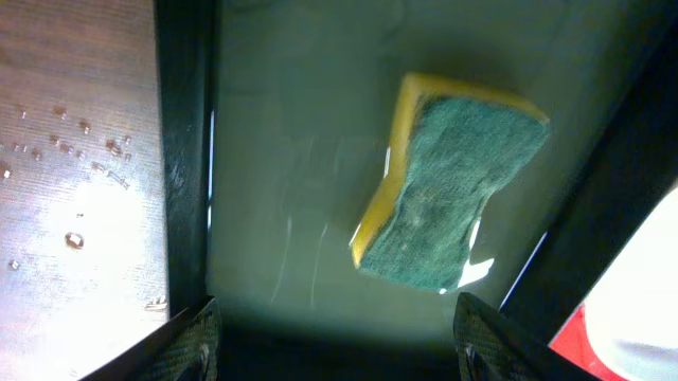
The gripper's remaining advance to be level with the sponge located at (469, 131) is 2.3 in.
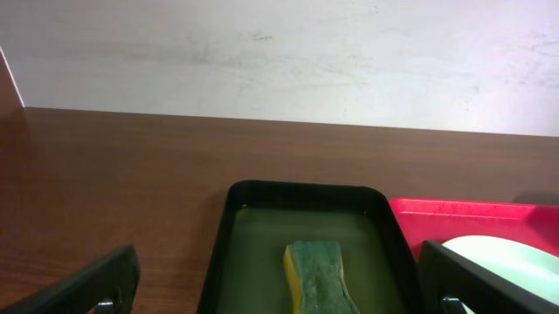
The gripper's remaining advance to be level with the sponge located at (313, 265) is 4.7 in.
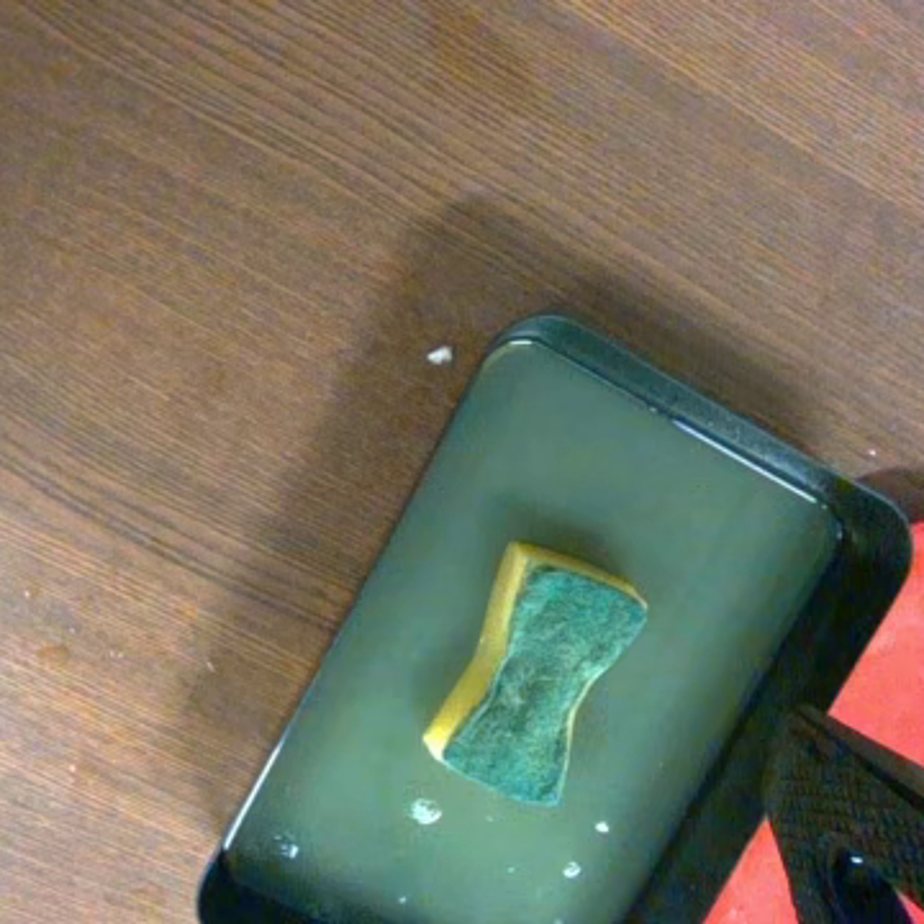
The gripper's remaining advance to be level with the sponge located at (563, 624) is 7.6 in.
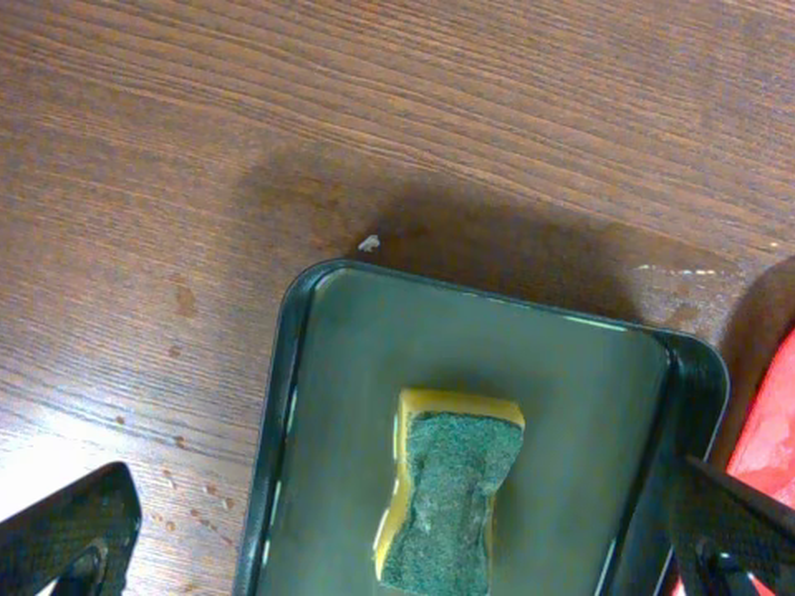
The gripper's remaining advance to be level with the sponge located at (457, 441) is 4.3 in.
